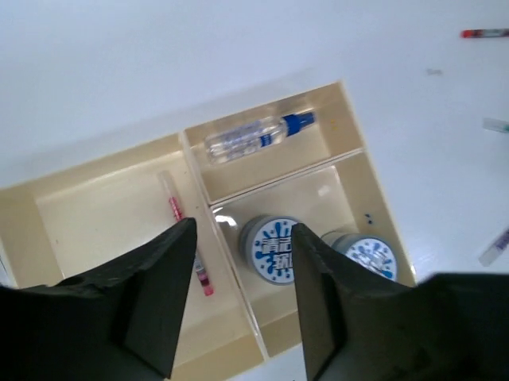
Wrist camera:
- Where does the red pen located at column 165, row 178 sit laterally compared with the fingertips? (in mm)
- Left 93 mm.
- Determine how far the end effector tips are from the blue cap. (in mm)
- 224 mm.
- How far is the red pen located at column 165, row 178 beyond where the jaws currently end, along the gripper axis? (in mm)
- 146 mm.
